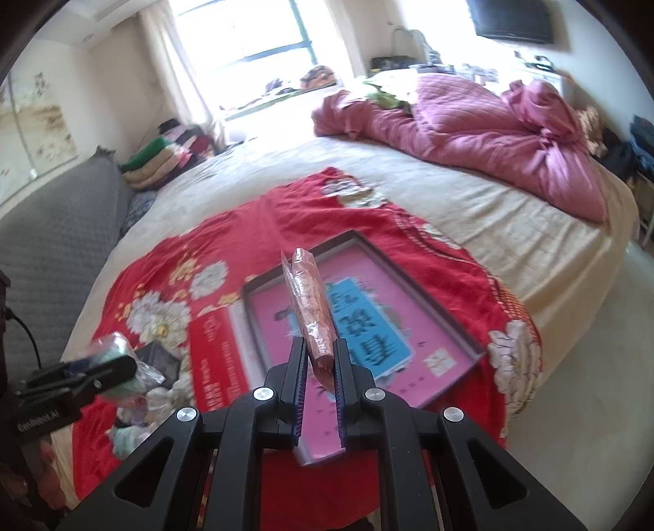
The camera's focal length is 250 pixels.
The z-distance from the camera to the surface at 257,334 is 36.5 centimetres.
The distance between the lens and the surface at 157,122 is 187.6 centimetres.
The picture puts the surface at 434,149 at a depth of 59.8 centimetres.
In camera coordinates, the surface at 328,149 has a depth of 91.6 centimetres.
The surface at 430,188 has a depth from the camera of 53.4 centimetres.
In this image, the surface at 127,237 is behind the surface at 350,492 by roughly 79.0 centimetres.
